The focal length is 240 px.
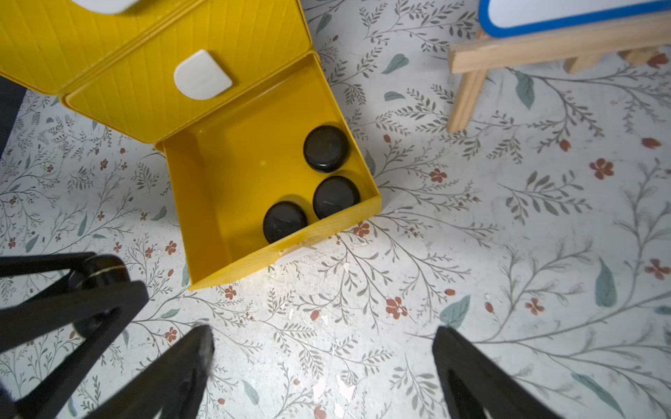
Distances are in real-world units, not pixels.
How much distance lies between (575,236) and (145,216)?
1.582ft

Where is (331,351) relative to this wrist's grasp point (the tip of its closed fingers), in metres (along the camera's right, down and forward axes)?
(0.006, 0.083, 0.136)

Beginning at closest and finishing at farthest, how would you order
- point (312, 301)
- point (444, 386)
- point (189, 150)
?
point (444, 386) < point (312, 301) < point (189, 150)

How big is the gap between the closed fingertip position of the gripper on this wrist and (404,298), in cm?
15.2

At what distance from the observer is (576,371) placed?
7.15 inches

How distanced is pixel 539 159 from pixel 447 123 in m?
0.09

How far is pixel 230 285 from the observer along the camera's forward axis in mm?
275

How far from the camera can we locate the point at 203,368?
0.291ft

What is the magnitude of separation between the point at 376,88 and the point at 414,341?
0.25 meters

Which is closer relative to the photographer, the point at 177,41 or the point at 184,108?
the point at 177,41

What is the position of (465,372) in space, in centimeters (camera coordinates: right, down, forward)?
(4.5, 5.0, 7.5)

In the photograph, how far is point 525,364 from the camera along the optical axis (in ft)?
0.62

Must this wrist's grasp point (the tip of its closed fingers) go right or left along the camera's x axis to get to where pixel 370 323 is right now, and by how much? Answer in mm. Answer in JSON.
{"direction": "right", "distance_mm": 44}

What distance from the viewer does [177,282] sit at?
0.29 metres

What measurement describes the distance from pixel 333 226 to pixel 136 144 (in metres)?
0.35

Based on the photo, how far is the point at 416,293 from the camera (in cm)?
22.2

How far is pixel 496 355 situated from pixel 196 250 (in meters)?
0.28

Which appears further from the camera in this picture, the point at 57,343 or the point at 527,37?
the point at 57,343

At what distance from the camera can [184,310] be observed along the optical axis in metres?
0.28

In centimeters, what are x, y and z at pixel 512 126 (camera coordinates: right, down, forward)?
(18.3, -7.2, 22.9)

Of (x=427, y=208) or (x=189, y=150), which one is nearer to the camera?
(x=427, y=208)

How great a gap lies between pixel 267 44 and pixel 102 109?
0.14m

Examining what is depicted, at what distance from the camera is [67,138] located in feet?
1.36

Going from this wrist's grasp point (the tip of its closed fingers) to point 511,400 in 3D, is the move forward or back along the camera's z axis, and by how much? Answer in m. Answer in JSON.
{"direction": "back", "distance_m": 0.036}

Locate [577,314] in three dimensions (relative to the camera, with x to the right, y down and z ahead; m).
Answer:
(0.203, 0.082, 0.188)

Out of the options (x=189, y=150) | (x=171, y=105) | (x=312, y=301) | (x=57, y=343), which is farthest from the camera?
(x=57, y=343)

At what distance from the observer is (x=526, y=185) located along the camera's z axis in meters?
0.21
